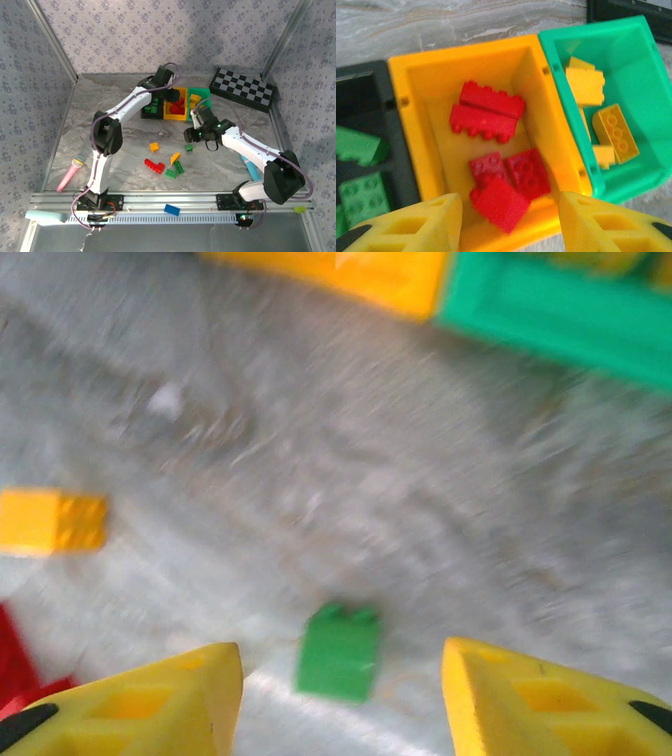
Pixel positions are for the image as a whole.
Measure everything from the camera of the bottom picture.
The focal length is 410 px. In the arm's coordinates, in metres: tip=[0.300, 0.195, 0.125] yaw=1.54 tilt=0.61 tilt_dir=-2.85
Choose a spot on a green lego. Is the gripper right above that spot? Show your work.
Green lego: pixel (338, 654)
Where the gripper would land: (390, 606)
Error right in the picture ≈ -0.019 m
Error up in the picture ≈ -0.018 m
Picture right, in the arm's axes = (cos(yaw), sin(yaw)) = (cos(1.54), sin(1.54)) = (0.031, 1.000)
Picture up, in the arm's axes = (-sin(yaw), cos(yaw)) = (-1.000, 0.031)
Move = error right × picture right + error up × picture up = -0.019 × (0.031, 1.000) + (-0.018) × (-1.000, 0.031) = (0.017, -0.020) m
Target = tip + move = (0.300, 0.195) + (0.017, -0.020) = (0.317, 0.175) m
Distance to move = √(0.017² + (-0.020)²) = 0.026 m
Lined up (within 0.02 m)? 0.026 ≥ 0.02, so no
